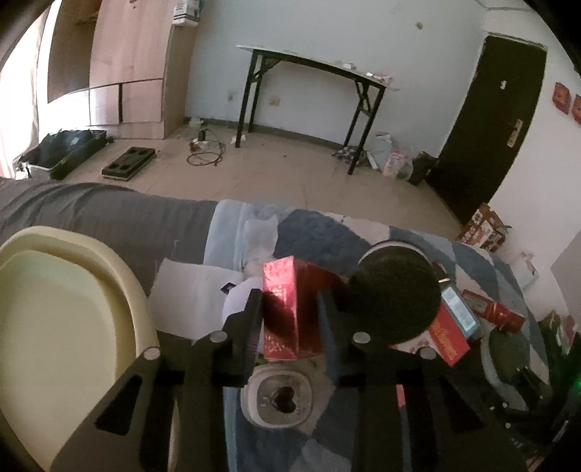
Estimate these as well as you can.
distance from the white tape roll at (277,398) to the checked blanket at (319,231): 19.4 centimetres
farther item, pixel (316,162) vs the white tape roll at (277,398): Pixel (316,162)
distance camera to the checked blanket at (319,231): 26.9 centimetres
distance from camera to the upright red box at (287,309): 10.6 centimetres
